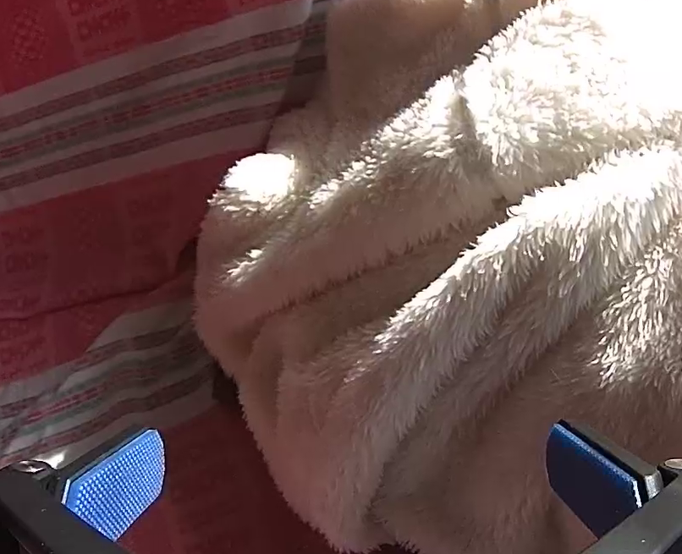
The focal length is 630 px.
- depth at the crumpled cream fleece garment at (586, 228): 18 cm
- foreground pick, the spot at (184, 324) vs the spot at (574, 244): The spot at (574, 244)
- sensor-to-spot at (413, 138) distance: 23 cm
- the spot at (454, 372) depth: 20 cm
- the spot at (5, 247) range from camera: 43 cm
- the spot at (222, 397) camera range: 35 cm
